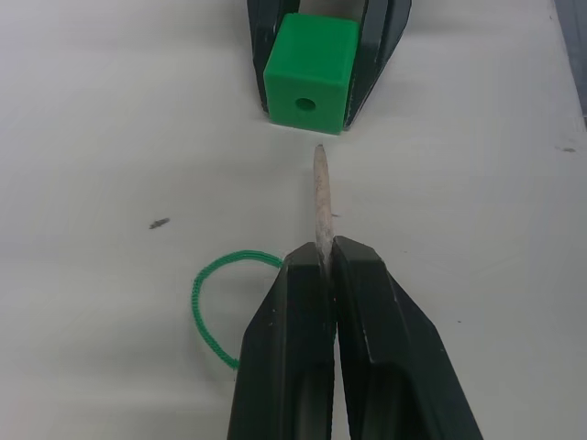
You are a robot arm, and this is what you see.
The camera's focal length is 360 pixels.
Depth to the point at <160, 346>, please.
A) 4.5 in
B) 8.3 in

A

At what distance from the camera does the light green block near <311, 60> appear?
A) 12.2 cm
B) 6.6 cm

A

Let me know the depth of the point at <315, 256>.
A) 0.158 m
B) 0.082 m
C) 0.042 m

B

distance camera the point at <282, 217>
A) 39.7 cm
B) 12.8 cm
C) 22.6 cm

B

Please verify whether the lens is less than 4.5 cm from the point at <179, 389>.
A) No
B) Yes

A

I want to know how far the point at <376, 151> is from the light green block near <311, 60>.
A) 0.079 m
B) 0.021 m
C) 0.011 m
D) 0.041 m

D

